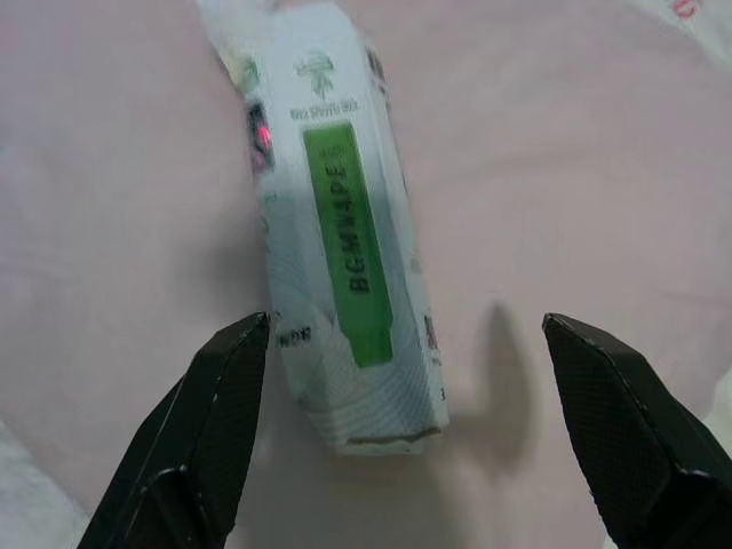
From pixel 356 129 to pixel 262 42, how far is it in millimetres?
45

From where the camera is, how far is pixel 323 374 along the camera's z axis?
0.399ft

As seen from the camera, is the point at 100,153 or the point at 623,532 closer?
the point at 623,532

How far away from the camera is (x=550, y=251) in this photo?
158mm

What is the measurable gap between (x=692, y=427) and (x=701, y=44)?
22.5 centimetres

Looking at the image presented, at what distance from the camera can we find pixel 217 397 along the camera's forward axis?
7.6cm

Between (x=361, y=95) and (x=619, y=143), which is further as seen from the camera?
(x=619, y=143)

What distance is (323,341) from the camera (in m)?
0.123

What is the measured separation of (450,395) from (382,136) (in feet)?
0.267

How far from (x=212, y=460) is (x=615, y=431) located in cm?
6.6

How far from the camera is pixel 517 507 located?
5.49 inches

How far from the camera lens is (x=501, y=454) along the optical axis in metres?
0.141

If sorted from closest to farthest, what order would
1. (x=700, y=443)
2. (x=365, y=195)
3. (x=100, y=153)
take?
(x=700, y=443), (x=365, y=195), (x=100, y=153)

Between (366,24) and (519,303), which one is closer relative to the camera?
(519,303)

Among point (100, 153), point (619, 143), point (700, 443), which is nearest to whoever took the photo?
point (700, 443)

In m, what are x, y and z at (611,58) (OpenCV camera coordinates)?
(0.103, -0.090, 0.194)

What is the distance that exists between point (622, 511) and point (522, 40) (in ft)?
0.576

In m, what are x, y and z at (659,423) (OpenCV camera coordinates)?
(0.043, 0.022, 0.069)

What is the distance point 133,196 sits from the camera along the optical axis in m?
0.153

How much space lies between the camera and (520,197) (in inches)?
6.37

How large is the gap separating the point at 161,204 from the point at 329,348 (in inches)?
3.06

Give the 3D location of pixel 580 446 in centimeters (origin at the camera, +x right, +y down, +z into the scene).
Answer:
(4.2, 3.4, 9.1)

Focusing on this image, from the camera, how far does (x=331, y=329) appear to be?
4.87 inches
